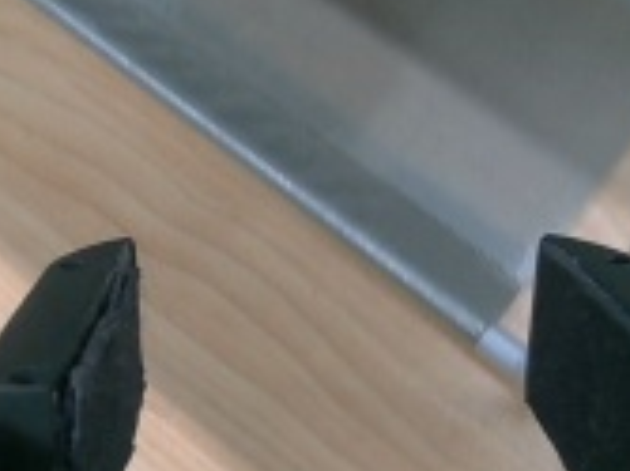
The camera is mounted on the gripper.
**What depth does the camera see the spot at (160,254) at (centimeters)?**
approximately 30.6 centimetres

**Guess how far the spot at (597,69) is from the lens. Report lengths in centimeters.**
approximately 33.0 centimetres

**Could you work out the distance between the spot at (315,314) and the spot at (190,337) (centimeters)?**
approximately 4.6 centimetres

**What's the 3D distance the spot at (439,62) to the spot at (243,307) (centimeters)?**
approximately 12.6 centimetres

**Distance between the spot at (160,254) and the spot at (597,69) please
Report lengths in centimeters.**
approximately 18.6 centimetres

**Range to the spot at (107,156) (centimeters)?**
approximately 31.9 centimetres

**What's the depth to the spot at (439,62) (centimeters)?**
approximately 33.1 centimetres

